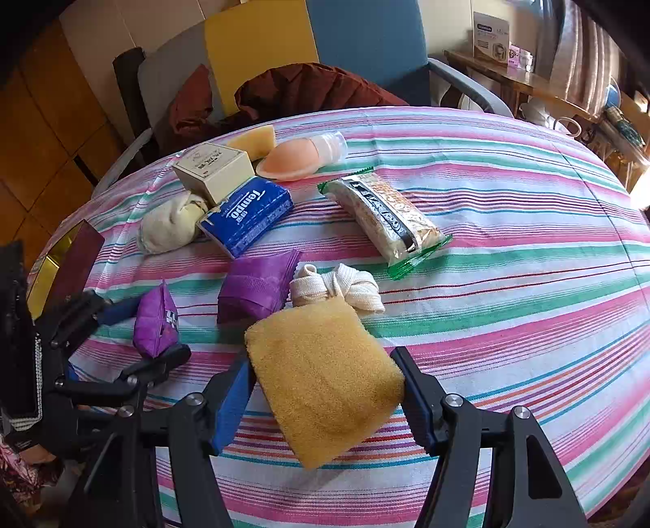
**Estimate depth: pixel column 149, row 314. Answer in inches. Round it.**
6 in, roughly.

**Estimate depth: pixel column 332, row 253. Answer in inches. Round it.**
7 in, roughly.

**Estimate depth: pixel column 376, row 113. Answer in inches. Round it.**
12 in, roughly.

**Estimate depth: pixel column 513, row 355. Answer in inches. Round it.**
5 in, roughly.

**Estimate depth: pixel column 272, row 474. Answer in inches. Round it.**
4 in, roughly.

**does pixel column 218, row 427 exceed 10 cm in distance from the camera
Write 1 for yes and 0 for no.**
0

